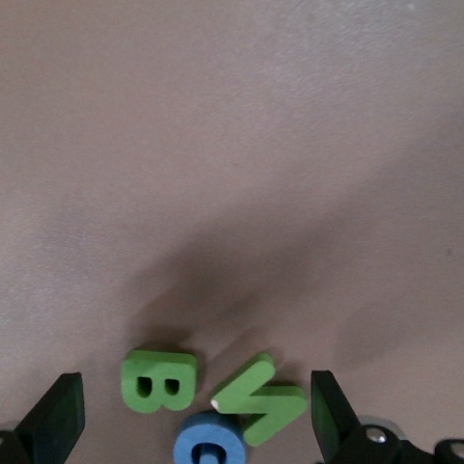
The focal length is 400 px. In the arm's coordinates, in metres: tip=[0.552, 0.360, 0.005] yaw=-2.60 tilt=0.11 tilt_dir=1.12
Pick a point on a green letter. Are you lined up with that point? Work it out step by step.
Green letter: pixel (157, 378)
Spot straight below the gripper: (198, 375)
Gap right in the picture: about -0.018 m
Gap up in the picture: about -0.002 m
Picture right, in the arm's axes = (cos(yaw), sin(yaw)) = (cos(-2.60), sin(-2.60)) = (-0.857, -0.516)
Picture up, in the arm's axes = (-sin(yaw), cos(yaw)) = (0.516, -0.857)
Move = gap right * picture right + gap up * picture up = -0.018 * (-0.857, -0.516) + (-0.002) * (0.516, -0.857) = (0.014, 0.011) m
Target = tip + move = (0.552, 0.360) + (0.014, 0.011) = (0.566, 0.371) m
Length of the move = sqrt(0.014^2 + 0.011^2) = 0.018 m
Lined up (within 0.02 m)? 0.018 < 0.02, so yes
